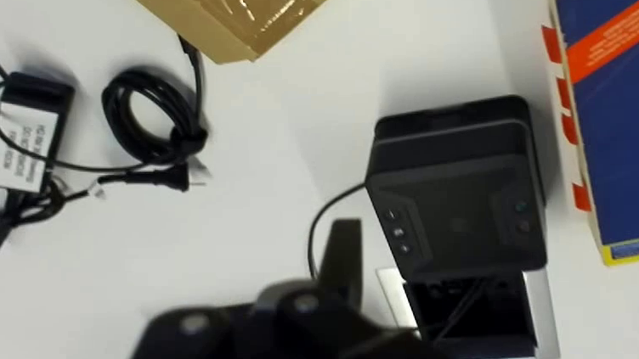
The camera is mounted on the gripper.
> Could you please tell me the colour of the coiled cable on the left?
Black.
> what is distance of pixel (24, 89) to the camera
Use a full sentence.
From the viewpoint of this photo, pixel (24, 89) is 53.2 centimetres away.
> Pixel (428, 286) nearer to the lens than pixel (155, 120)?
No
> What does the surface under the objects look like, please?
A plain white surface.
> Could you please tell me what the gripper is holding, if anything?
The gripper does not appear to be holding anything.
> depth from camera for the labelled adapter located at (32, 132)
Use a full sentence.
From the lens, the labelled adapter located at (32, 132) is about 55.0 centimetres away.
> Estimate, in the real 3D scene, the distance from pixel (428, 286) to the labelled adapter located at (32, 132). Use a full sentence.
Taking depth into account, pixel (428, 286) and the labelled adapter located at (32, 132) are 38.0 centimetres apart.
